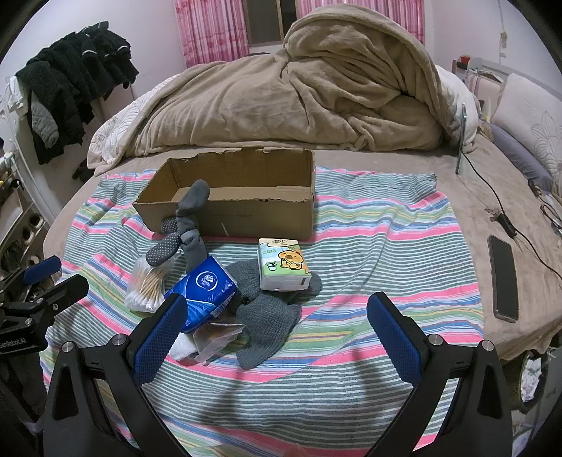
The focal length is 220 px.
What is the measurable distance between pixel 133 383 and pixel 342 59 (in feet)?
1.954

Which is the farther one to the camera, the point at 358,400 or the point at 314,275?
the point at 314,275

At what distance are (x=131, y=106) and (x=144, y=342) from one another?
0.919 metres

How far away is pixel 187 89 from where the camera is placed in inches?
23.29

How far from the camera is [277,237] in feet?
0.897

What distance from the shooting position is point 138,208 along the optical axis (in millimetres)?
264

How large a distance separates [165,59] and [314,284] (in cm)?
305.9

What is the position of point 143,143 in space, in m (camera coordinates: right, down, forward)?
(-0.440, -0.282, 0.569)

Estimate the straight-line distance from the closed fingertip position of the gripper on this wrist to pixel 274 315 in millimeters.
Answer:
76

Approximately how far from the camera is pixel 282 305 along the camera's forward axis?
19.9 cm

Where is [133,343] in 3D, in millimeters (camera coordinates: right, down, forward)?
(-56, 44, 61)

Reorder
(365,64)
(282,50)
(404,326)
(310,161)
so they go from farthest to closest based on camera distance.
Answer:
(282,50), (365,64), (310,161), (404,326)

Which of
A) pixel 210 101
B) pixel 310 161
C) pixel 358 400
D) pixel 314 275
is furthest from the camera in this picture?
pixel 210 101

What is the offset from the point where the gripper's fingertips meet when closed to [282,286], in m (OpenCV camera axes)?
(0.003, 0.017, 0.074)

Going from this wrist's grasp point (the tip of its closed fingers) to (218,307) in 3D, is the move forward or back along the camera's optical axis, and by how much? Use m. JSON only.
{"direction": "forward", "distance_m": 0.056}

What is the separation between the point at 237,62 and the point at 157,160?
458 millimetres

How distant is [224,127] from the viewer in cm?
51.1

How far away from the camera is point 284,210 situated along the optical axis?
0.234m

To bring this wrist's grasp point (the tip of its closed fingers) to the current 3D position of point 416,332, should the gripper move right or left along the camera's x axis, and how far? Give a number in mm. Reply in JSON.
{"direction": "right", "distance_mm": 55}

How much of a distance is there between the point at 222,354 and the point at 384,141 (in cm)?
55.2

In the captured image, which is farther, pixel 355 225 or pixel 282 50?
pixel 282 50

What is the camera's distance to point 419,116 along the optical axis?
1.395 feet

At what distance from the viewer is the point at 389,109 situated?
16.96 inches

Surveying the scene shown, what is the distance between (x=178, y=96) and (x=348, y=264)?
28.73 inches

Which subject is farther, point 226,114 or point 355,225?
point 226,114

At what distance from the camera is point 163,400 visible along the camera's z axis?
0.153 meters

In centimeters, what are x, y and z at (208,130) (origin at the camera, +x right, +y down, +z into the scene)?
(-18.9, -26.8, 52.1)
